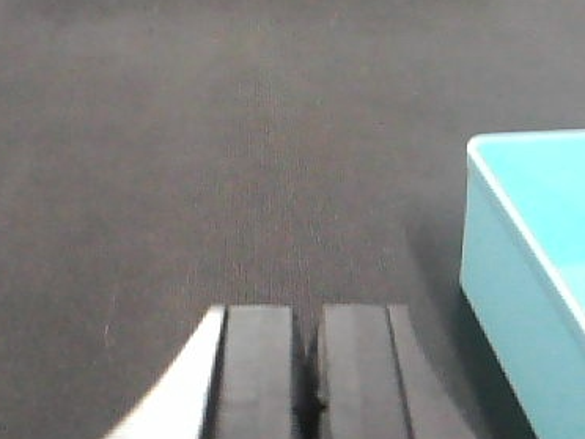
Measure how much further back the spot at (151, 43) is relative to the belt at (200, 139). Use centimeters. 13.5 centimeters
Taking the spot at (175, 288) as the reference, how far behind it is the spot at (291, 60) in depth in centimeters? 25.5 centimeters
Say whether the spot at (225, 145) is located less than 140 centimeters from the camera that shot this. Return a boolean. True
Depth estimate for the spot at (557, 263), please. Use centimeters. 50.9 centimeters
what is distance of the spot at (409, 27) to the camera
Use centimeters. 81.2 centimeters
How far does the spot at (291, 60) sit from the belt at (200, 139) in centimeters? 16.5 centimeters
